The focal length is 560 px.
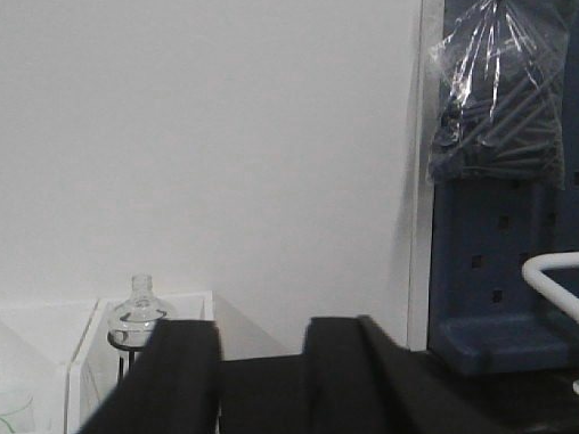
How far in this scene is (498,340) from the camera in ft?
2.635

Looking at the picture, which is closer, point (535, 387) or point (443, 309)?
point (535, 387)

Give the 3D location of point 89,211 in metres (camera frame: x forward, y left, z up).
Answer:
(0.753, 0.271, 0.008)

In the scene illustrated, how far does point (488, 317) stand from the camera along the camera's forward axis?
2.799 ft

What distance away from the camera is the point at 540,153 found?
2.403 ft

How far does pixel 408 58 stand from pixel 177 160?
0.343 m

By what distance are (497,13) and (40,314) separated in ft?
2.377

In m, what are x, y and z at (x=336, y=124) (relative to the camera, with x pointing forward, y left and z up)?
(0.780, -0.065, 0.127)

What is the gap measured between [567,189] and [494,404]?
319 mm

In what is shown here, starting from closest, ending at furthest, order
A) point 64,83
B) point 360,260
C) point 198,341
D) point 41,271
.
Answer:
point 198,341 → point 64,83 → point 41,271 → point 360,260

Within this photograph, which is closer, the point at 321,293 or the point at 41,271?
the point at 41,271

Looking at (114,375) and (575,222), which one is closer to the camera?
(114,375)

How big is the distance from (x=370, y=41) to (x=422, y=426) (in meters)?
0.738

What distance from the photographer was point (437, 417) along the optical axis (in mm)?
81

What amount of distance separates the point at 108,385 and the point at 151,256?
0.177 meters

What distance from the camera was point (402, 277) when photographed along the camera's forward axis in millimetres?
854

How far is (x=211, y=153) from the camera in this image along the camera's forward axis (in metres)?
0.761

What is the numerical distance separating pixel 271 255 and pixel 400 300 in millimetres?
211

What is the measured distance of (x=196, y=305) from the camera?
78.5 cm

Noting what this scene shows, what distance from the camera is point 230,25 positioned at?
2.380ft

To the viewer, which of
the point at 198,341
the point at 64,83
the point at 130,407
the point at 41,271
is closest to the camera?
the point at 130,407

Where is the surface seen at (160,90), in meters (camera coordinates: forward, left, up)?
(0.730, 0.169, 0.166)

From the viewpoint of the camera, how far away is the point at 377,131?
0.792 meters
